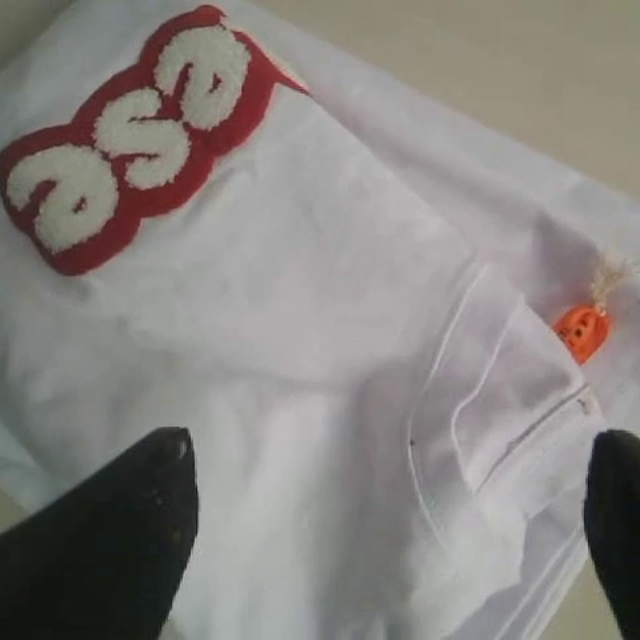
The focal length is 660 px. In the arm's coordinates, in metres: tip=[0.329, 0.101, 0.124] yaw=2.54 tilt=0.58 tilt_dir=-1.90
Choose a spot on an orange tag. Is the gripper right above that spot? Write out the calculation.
Orange tag: at (584, 327)
Where the gripper would land: (437, 449)
Offset right in the image ≈ 0.054 m
Offset up in the image ≈ 0.045 m
Image right, in the arm's axes = (cos(yaw), sin(yaw)) = (cos(2.54), sin(2.54)) = (-0.824, 0.566)
Image up, in the arm's axes = (-sin(yaw), cos(yaw)) = (-0.566, -0.824)
Move = offset right · image right + offset up · image up = 0.054 · (-0.824, 0.566) + 0.045 · (-0.566, -0.824) = (-0.070, -0.007) m
Goal = tip + move = (0.329, 0.101) + (-0.070, -0.007) = (0.259, 0.094) m
Distance to move = √((-0.070)² + (-0.007)²) = 0.070 m
Lined up (within 0.02 m)? 0.070 ≥ 0.02, so no
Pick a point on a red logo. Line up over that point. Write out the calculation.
Red logo: at (140, 147)
Where the gripper would land: (437, 449)
Offset right in the image ≈ -0.121 m
Offset up in the image ≈ 0.116 m
Image right, in the arm's axes = (cos(yaw), sin(yaw)) = (cos(2.54), sin(2.54)) = (-0.824, 0.566)
Image up, in the arm's axes = (-sin(yaw), cos(yaw)) = (-0.566, -0.824)
Move = offset right · image right + offset up · image up = -0.121 · (-0.824, 0.566) + 0.116 · (-0.566, -0.824) = (0.034, -0.164) m
Goal = tip + move = (0.329, 0.101) + (0.034, -0.164) = (0.363, -0.063) m
Distance to move = √(0.034² + (-0.164)²) = 0.167 m
Lined up to begin with (within 0.02 m)? 0.167 ≥ 0.02, so no
